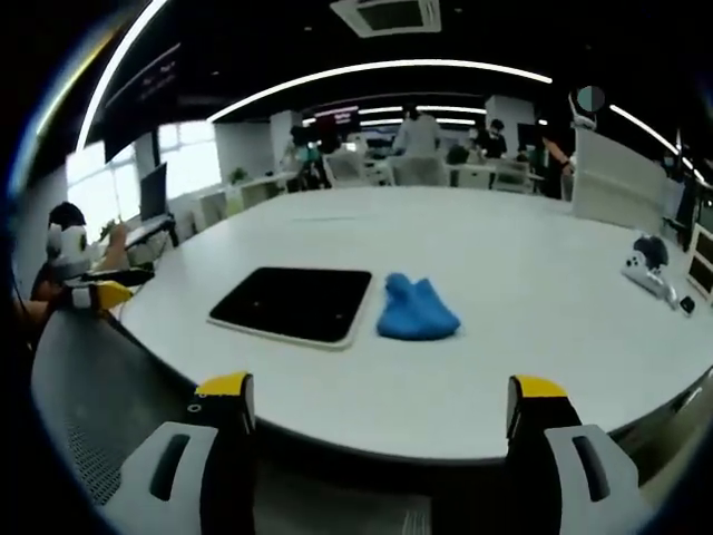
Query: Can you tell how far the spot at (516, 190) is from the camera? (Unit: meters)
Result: That's 2.526 m.
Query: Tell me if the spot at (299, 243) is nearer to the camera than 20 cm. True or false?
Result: False.
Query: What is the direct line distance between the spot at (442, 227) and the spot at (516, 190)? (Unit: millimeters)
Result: Approximately 2830 mm.
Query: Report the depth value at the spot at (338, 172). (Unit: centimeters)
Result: Estimated at 220.1 cm.
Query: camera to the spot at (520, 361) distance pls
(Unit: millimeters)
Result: 191 mm.
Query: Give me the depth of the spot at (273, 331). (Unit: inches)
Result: Roughly 10.2 in.
